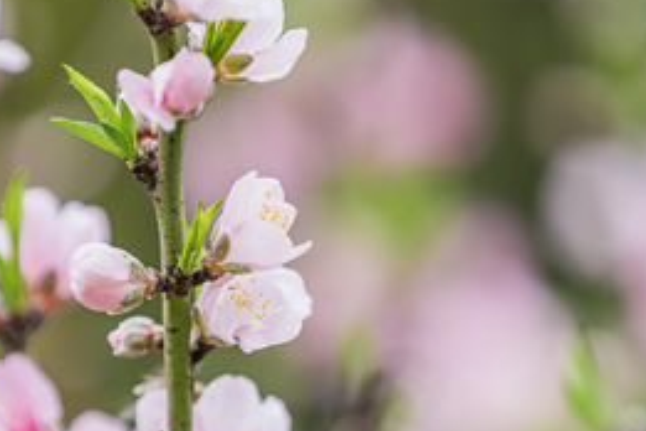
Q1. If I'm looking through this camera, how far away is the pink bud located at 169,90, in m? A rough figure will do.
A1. I'd say 0.27 m.

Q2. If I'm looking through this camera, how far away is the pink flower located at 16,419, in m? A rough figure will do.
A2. I'd say 0.32 m.

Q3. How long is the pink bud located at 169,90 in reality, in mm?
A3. around 15 mm

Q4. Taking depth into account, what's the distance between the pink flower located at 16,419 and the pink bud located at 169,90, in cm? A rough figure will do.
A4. roughly 8 cm

